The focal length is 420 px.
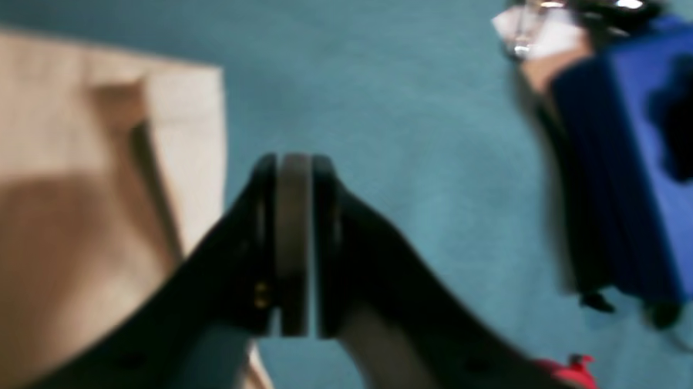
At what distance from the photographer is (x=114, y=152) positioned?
157 millimetres

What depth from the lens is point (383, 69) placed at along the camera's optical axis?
7.90 inches

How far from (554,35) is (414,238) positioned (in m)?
0.129

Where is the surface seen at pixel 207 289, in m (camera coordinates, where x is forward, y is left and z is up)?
(0.070, 0.024, -0.016)

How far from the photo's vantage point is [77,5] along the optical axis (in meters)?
0.155

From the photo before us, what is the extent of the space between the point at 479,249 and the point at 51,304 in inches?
7.48

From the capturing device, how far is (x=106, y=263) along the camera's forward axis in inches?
6.06

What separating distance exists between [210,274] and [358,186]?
0.126m

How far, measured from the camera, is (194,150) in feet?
0.550

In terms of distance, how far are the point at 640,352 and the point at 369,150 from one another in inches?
7.69

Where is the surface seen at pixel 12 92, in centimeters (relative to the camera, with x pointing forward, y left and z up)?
(14.5, 12.4, 3.8)

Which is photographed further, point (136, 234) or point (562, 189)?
point (562, 189)

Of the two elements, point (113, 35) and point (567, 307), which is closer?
point (113, 35)

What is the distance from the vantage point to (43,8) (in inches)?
5.93

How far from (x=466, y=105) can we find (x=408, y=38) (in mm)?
43

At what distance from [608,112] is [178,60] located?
0.190 metres

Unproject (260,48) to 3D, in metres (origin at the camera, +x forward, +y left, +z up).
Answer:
(0.180, 0.037, 0.062)

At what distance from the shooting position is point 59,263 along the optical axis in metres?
0.149

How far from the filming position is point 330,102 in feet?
0.627

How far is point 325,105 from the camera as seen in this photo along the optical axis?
19.0 centimetres

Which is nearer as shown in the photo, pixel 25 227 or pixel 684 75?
pixel 25 227
